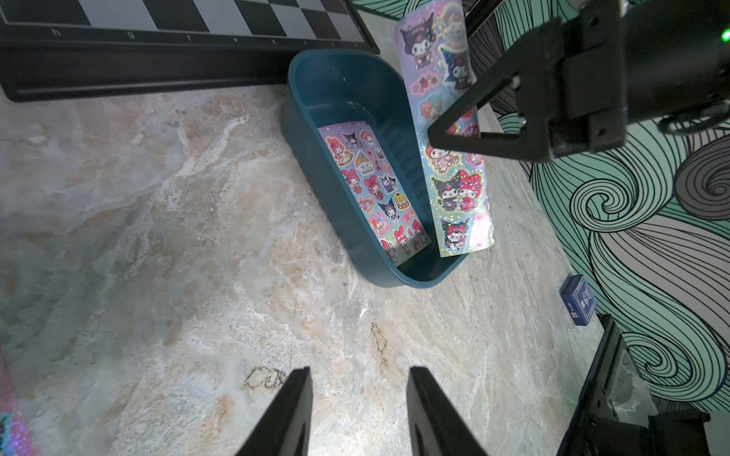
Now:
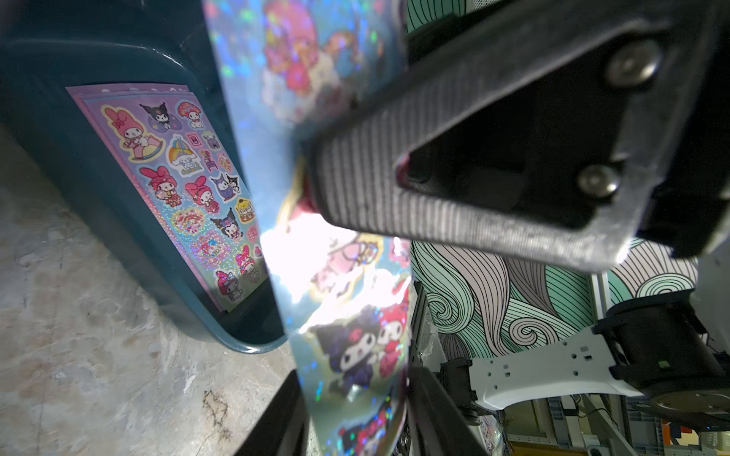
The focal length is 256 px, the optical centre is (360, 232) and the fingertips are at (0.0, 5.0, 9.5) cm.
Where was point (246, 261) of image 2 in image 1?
[401, 237]
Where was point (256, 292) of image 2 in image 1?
[410, 260]
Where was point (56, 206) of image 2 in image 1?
[306, 189]
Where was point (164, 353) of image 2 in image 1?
[350, 285]
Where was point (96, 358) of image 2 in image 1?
[318, 274]
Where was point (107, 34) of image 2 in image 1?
[330, 98]
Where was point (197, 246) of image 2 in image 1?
[370, 220]
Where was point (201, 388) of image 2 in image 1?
[370, 320]
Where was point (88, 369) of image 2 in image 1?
[315, 278]
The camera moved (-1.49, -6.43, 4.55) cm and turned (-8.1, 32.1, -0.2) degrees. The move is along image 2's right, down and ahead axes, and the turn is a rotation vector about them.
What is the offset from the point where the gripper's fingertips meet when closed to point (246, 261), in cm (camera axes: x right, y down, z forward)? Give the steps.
In image 1: (401, 237)
Lens distortion: small
Without the rotation = (401, 237) rotated by (8.1, -32.1, 0.2) degrees = (251, 199)
Parallax in y = 199 − 261 = -62 px
Pixels from centre = 199 − 232 = -33 px
Depth = (focal length × move down − pixels from centre × move ahead) / parallax = (256 × (-6.43) − (-33) × 4.55) / (-62) = (-1646.08 − (-150.15)) / (-62) = -1495.93 / (-62) = 24.1 cm
Right of the camera ≈ -10.7 cm
Down from the camera ≈ 2.6 cm
Offset = (right, down, depth) − fingertips = (-10.7, 2.6, 24.1) − (0.0, 5.0, 9.5) = (-10.7, -2.4, 14.6) cm
If I closed now, would that point be between the fingertips? no
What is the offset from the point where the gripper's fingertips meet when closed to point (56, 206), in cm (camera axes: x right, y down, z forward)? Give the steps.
In image 1: (306, 189)
Lens distortion: small
Without the rotation = (306, 189) rotated by (8.1, -32.1, 0.2) degrees = (105, 125)
Parallax in y = 125 − 206 = -81 px
Pixels from centre = 125 − 232 = -107 px
Depth = (focal length × move down − pixels from centre × move ahead) / parallax = (256 × (-6.43) − (-107) × 4.55) / (-81) = (-1646.08 − (-486.85)) / (-81) = -1159.23 / (-81) = 14.3 cm
Right of the camera = (x − centre x) × depth / focal length = (56 − 360) × 14.3 / 256 = -17.0 cm
Down from the camera = (y − centre y) × depth / focal length = (206 − 232) × 14.3 / 256 = -1.5 cm
Offset = (right, down, depth) − fingertips = (-17.0, -1.5, 14.3) − (0.0, 5.0, 9.5) = (-17.0, -6.5, 4.8) cm
If I closed now, would that point be between the fingertips? no
